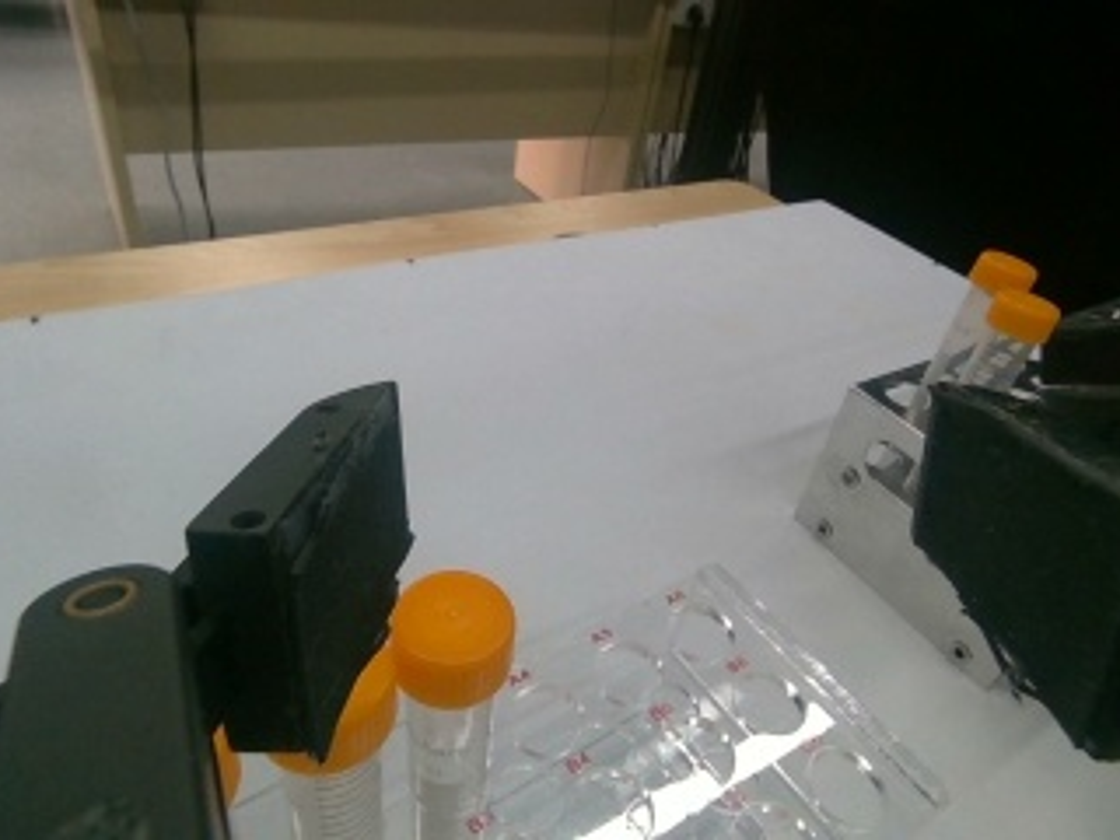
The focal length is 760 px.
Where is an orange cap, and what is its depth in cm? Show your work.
Position in the image: (453, 621)
Endpoints: (453, 572), (453, 708)
Size in pixels = 708 - 572 = 136 px
Physical size: about 2.2 cm
Distance = focal length * physical size / size in pixels = 760 * 2.2 / 136 = 12.3 cm
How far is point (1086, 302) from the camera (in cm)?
106.6
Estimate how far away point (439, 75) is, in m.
1.545
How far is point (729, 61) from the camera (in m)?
1.452
